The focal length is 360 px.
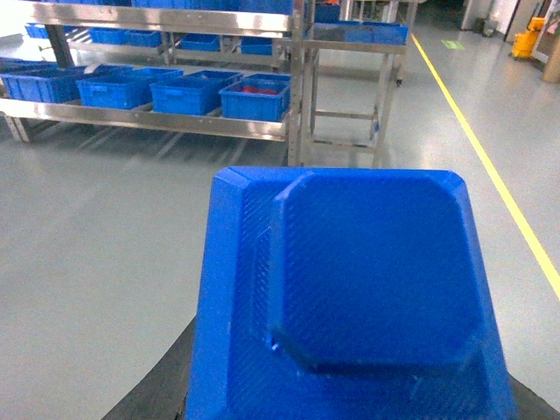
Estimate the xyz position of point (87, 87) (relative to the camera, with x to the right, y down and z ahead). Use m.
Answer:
(-1.177, -0.773, 2.060)

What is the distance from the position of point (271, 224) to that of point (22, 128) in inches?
119.43

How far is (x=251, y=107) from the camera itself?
6.562 feet

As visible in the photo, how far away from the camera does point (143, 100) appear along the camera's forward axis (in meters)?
2.252

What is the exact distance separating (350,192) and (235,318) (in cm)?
3.0

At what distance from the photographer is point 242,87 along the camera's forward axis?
2361mm

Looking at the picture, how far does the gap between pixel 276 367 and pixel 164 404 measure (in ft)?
0.082

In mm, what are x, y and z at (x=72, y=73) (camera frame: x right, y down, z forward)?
(-1440, -964, 2336)

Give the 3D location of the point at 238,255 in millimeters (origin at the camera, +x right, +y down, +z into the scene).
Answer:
(-10, 7, 67)

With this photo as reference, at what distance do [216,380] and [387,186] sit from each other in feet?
0.148

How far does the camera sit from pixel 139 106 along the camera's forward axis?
2.191 meters

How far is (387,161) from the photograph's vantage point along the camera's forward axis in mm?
2460

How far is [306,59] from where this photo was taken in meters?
1.925

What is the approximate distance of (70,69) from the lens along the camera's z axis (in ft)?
7.918

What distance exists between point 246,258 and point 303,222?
14mm

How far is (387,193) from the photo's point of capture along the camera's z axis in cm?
6.2

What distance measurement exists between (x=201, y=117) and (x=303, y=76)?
24.66 inches

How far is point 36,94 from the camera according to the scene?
7.001ft
